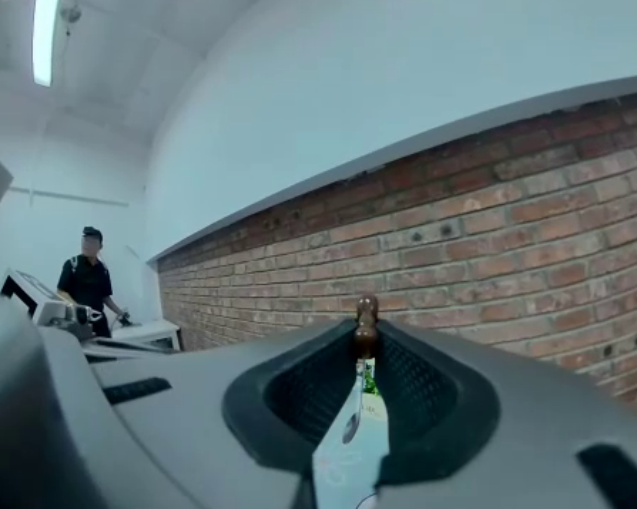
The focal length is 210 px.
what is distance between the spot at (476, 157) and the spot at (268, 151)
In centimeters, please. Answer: about 68.0 centimeters
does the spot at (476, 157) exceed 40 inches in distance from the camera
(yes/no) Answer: no
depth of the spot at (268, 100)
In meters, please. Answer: about 0.737 meters
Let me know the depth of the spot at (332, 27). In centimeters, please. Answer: about 52.6 centimeters
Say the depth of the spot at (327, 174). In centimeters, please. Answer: about 59.5 centimeters
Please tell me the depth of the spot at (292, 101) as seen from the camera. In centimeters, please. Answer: about 64.8 centimeters
